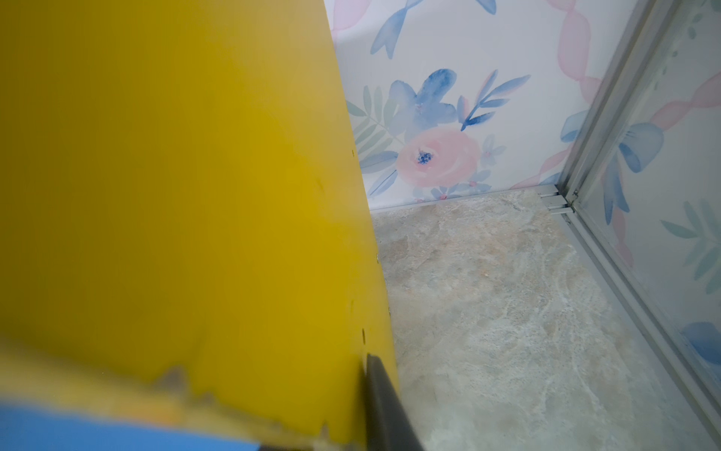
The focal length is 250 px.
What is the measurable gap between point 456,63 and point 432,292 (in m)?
0.312

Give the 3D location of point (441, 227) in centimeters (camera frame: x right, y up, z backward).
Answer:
(18.2, -0.3, -45.8)

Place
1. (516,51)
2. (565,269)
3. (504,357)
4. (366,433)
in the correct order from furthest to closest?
(565,269) → (516,51) → (504,357) → (366,433)

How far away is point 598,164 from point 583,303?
0.736ft

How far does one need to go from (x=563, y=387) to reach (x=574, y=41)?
0.399 metres

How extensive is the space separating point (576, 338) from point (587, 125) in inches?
11.82

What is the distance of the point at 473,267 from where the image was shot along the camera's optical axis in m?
0.399

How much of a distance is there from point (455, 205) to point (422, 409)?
0.323 metres

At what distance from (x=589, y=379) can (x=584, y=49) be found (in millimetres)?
383

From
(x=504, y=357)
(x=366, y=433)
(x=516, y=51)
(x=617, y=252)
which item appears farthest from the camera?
(x=617, y=252)

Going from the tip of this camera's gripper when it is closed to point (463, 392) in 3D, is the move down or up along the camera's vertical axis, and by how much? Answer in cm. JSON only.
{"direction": "down", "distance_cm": 13.9}

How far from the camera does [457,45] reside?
338mm

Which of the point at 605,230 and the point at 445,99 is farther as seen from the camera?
the point at 605,230

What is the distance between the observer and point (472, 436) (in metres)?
0.280

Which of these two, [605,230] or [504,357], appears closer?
[504,357]

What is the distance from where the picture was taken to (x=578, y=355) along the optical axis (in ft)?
0.982

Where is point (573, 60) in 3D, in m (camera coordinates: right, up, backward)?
(0.314, 0.208, -0.341)

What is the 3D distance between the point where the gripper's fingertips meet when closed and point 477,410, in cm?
29.5

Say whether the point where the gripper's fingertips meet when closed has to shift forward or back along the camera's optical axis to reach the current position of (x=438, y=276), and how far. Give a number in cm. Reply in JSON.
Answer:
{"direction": "forward", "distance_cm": 30.9}

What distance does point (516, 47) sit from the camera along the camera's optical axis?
335mm

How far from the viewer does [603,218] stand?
42.2 cm

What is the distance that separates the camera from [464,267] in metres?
0.402

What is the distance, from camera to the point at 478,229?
0.437 meters

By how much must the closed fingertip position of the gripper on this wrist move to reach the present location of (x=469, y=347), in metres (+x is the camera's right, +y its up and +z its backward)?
(0.169, -0.101, -0.238)

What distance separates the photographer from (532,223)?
0.417 m

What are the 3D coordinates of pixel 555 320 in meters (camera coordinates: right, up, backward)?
(0.279, -0.115, -0.327)
